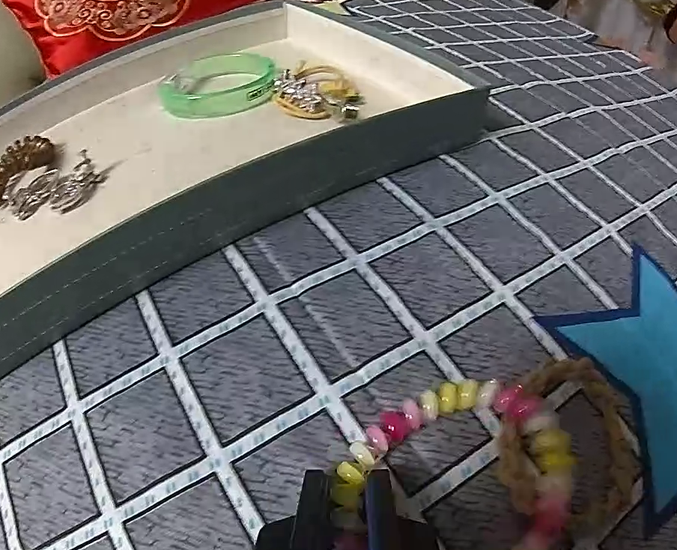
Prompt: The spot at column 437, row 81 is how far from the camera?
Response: In this image, the depth of the spot at column 437, row 81 is roughly 0.245 m.

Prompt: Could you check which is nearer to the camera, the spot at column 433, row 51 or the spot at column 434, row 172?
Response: In the depth comparison of the spot at column 433, row 51 and the spot at column 434, row 172, the closer one is the spot at column 434, row 172.

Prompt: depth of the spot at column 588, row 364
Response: The depth at the spot at column 588, row 364 is 0.147 m.

